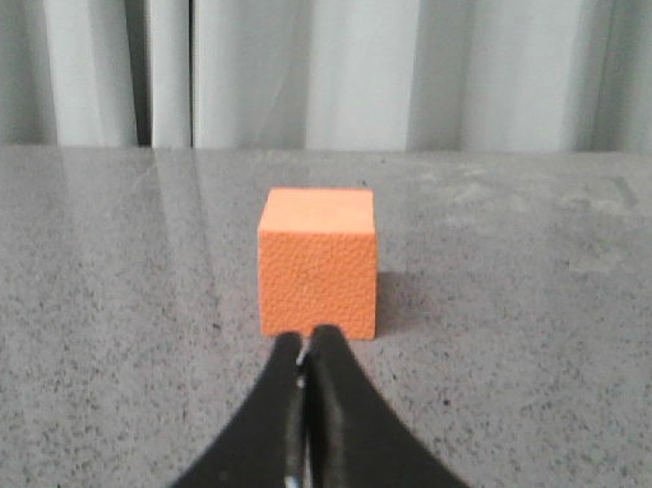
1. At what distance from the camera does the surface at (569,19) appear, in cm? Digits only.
61.1
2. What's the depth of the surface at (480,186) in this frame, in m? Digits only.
0.560
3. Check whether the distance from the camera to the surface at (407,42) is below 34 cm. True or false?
false
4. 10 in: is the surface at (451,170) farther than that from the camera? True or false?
true
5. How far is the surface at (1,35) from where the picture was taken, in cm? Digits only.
64.8
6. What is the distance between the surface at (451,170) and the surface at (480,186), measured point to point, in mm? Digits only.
52
